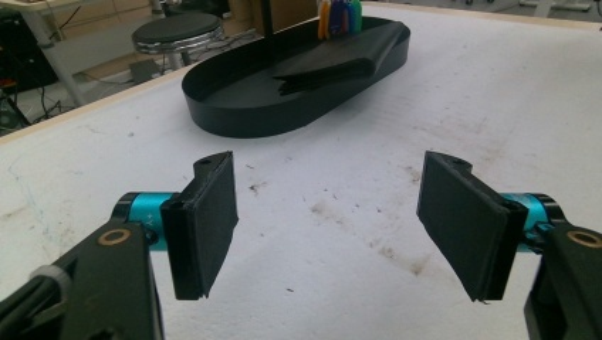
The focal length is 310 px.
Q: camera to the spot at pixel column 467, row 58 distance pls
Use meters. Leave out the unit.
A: 0.370
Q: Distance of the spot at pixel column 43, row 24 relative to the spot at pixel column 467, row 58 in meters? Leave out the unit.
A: 1.698
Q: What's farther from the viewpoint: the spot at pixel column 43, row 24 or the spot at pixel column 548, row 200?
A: spot at pixel column 43, row 24
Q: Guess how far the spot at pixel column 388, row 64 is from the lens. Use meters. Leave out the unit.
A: 0.336
